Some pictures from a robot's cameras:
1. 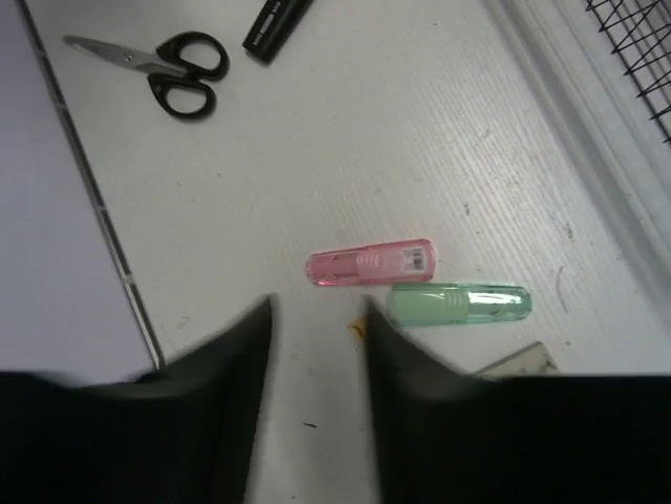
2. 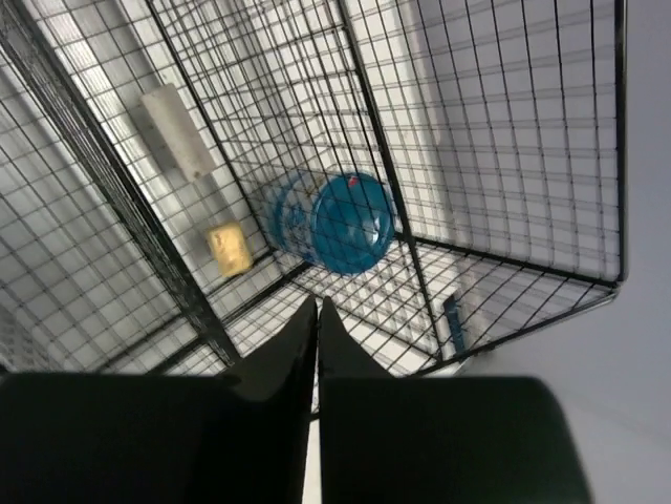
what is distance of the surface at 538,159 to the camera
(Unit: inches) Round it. ~15 inches
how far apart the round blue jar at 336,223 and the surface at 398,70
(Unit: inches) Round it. ~9 inches
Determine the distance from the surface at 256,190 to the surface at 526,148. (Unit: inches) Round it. ~10 inches
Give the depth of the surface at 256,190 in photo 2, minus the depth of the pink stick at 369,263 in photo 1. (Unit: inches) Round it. 2 inches
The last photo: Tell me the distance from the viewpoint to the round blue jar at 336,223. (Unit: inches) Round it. ~10 inches
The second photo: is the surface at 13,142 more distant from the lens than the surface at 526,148 No
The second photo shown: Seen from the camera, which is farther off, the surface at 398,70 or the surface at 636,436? The surface at 636,436
